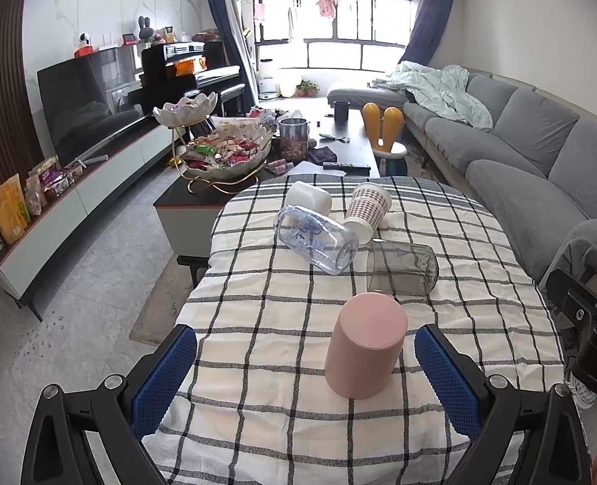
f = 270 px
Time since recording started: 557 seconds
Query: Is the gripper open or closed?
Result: Open
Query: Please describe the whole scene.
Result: This is a living room seen from above a cloth-covered table, with several cups and containers on it and two gripper jaws in the foreground. A television stands on a long low cabinet to the left, and a sofa runs along the right side. A low table with snacks sits in the middle, and a bright window is at the back.
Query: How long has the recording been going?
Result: 557 seconds
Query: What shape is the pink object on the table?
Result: Roughly cylindrical
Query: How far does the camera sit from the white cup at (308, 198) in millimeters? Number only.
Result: 439
